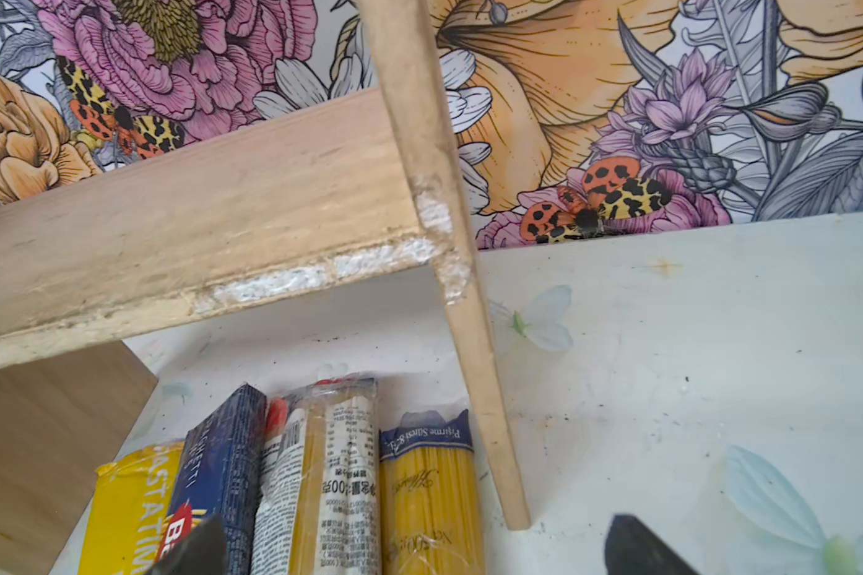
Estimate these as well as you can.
Q: Which is nearer the right edge of the frame, the white label at (282, 457) or the yellow pack at (134, 490)?
A: the white label
Q: If you cut the photo vertically between the white label at (282, 457) and the yellow pack at (134, 490), would the yellow pack at (134, 490) be on the right-hand piece?
A: no
